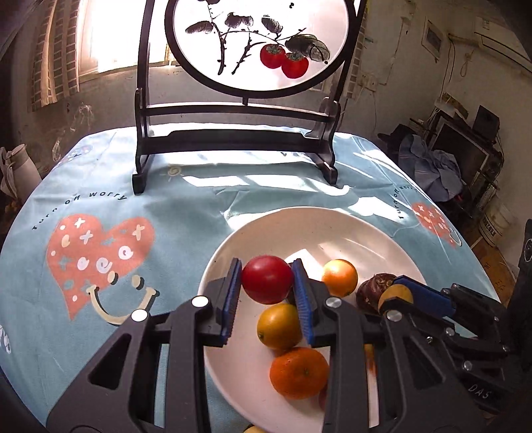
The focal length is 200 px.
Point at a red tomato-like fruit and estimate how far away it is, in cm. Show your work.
Pixel: (266, 278)
Endpoints: (245, 265), (288, 293)
Span in pixels = sqrt((288 - 245)^2 + (293 - 265)^2) = 51 px
True span: about 2.9 cm
Distance = focal length * true span / span in pixels = 200 * 2.9 / 51 = 11.4 cm
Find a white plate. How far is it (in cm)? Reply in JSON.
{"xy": [299, 226], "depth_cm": 24.2}
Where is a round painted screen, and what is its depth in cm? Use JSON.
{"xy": [253, 43], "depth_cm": 23.5}
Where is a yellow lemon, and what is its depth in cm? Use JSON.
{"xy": [278, 325], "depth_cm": 13.2}
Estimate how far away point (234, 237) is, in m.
0.194
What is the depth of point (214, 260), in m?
0.171
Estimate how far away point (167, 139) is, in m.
0.300
